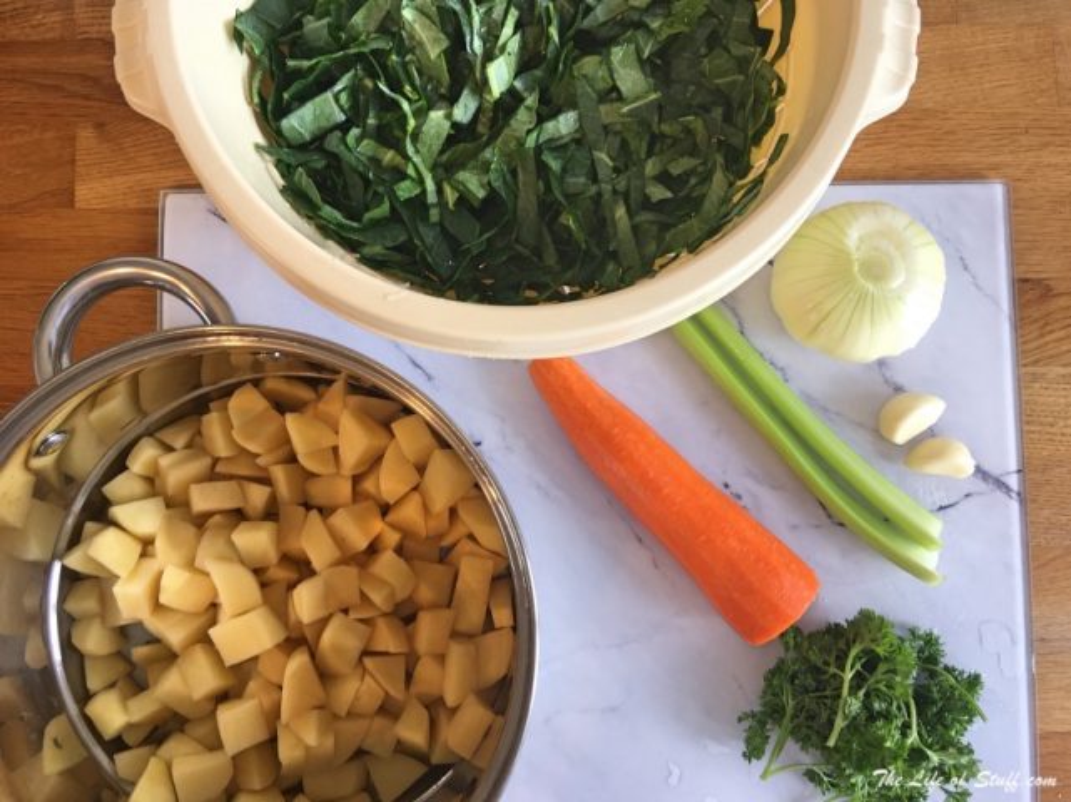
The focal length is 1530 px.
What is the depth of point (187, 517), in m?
0.687
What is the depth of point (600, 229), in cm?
64.1
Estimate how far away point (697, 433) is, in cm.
72.9
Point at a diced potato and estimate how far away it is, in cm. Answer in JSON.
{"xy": [301, 685], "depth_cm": 66.5}
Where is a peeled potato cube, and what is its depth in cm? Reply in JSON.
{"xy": [472, 593], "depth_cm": 66.3}
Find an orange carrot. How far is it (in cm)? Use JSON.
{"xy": [682, 507], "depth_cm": 70.1}
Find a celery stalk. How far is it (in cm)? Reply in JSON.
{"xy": [807, 460], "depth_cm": 71.1}
